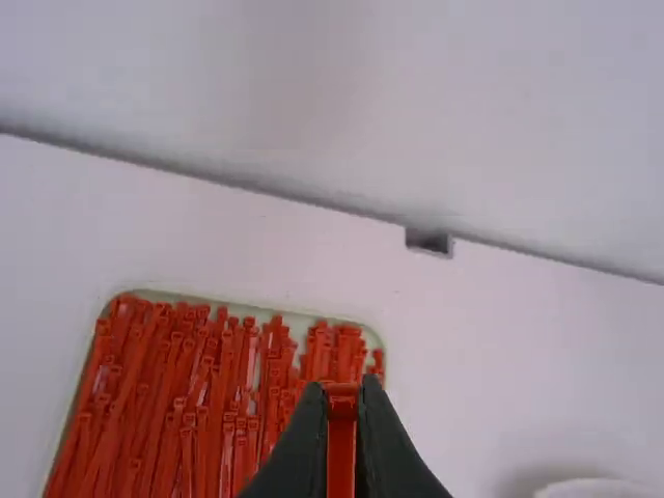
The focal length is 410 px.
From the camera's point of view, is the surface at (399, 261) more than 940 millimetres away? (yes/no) no
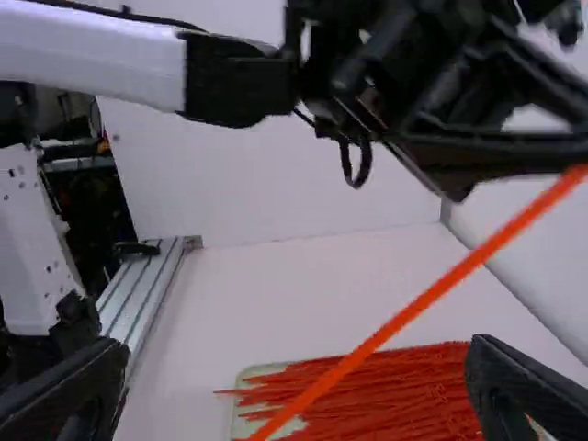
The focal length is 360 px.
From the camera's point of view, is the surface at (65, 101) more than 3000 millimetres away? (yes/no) no
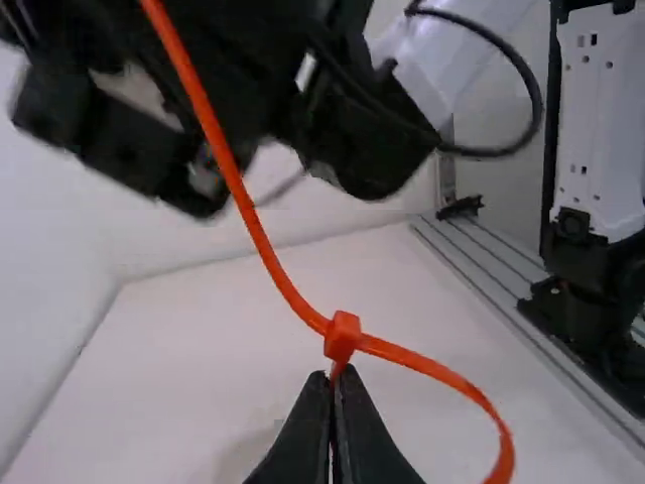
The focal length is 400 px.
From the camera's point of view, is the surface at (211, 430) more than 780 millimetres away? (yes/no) no
